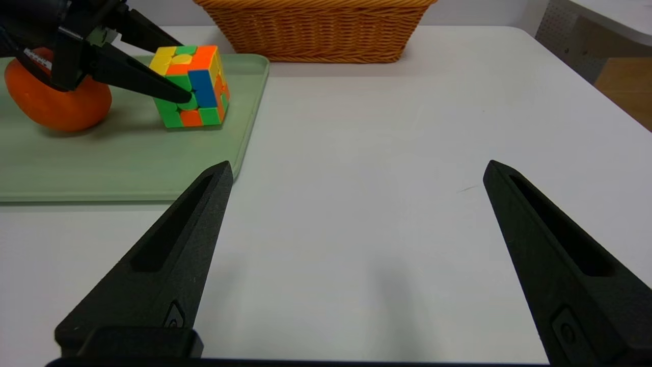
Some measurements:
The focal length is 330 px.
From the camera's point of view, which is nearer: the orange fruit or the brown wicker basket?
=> the orange fruit
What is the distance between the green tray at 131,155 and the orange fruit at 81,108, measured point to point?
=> 6.7 cm
